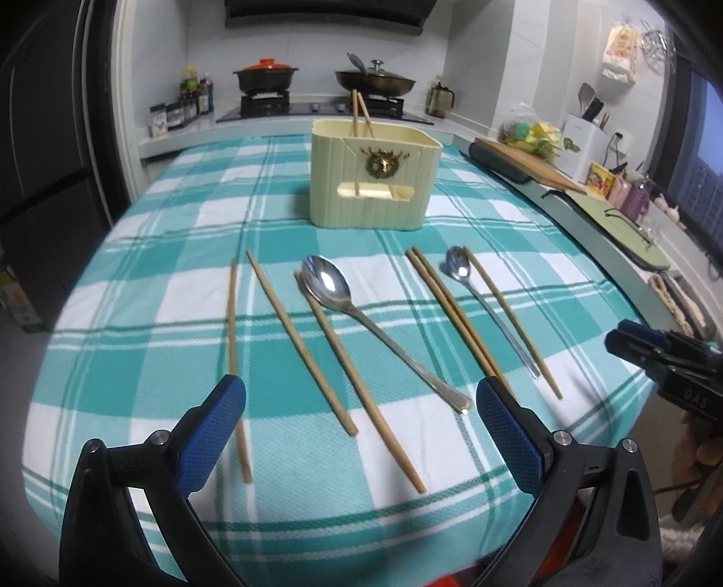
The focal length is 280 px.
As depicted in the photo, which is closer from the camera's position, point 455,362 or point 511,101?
point 455,362

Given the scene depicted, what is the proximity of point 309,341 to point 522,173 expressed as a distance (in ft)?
2.081

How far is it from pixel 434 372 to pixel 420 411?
38mm

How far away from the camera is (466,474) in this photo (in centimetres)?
15.5

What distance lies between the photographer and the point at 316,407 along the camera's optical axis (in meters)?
0.187

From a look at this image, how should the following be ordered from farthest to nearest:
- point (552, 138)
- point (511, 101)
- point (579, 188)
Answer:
point (511, 101) > point (552, 138) > point (579, 188)

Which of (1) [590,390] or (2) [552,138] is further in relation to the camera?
(2) [552,138]

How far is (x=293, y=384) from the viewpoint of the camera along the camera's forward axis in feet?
0.651

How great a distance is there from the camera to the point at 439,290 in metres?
0.286

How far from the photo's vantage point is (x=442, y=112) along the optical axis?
1104 millimetres

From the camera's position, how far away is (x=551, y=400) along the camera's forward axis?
19.9 cm

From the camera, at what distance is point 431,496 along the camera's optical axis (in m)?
0.143

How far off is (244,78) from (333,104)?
39.2cm

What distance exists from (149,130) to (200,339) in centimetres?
87.2

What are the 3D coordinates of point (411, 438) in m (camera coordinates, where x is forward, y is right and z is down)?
(0.176, 0.037, 0.097)

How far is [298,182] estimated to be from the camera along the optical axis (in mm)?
461

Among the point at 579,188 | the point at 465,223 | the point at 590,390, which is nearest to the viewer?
the point at 590,390

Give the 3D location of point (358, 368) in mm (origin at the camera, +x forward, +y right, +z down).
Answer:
(215, -1, 55)

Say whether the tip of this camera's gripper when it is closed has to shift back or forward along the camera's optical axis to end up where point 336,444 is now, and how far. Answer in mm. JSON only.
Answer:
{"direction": "forward", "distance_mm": 38}

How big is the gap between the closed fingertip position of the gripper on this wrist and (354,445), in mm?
74

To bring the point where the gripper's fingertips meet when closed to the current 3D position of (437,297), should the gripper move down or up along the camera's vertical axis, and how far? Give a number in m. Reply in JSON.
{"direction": "up", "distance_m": 0.036}

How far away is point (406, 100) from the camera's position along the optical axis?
115.7 centimetres

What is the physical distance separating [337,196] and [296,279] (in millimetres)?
119

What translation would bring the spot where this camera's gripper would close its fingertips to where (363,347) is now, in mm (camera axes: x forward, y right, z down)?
(99, 4, 6)

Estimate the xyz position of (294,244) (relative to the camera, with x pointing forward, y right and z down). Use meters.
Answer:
(0.323, -0.077, -0.064)

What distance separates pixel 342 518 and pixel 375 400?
9.0 centimetres

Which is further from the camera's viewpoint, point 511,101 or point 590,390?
point 511,101
